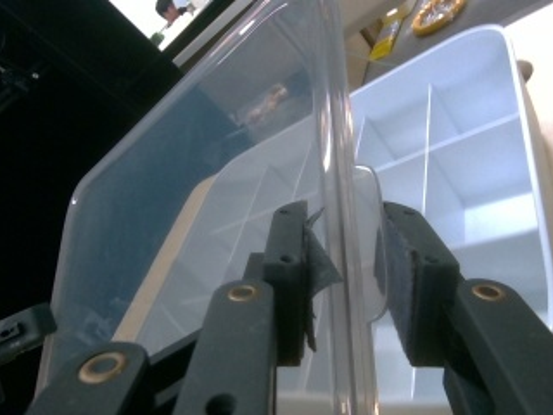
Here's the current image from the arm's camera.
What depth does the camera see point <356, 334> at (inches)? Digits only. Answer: 3.2
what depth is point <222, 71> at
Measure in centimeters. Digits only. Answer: 22.2
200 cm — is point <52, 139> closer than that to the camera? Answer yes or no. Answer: yes
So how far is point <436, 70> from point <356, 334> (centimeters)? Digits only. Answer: 24.9
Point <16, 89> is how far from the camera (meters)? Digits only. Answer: 1.462
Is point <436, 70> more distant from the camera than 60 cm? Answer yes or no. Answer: no
